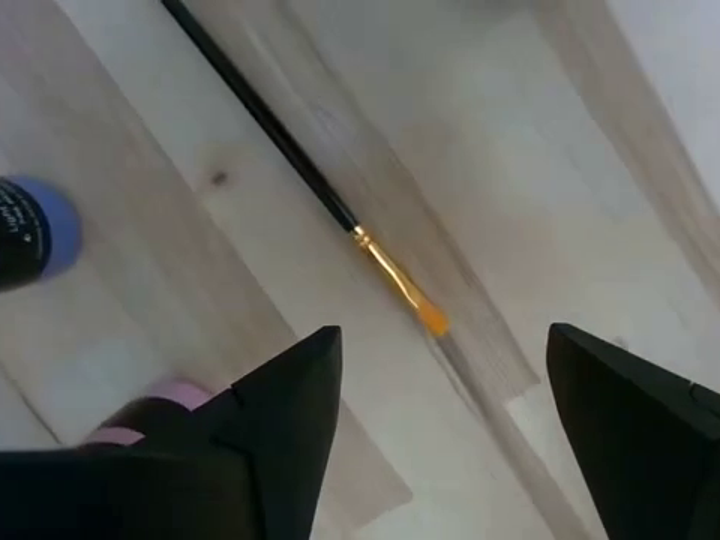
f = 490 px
Left or right of the claw is the blue bottle? To center on the blue bottle, the arm must translate left.
In the direction the gripper is pointing, how far off is the blue bottle? Measure in inches. The axial distance from the jaws to the blue bottle is 0.9 in.
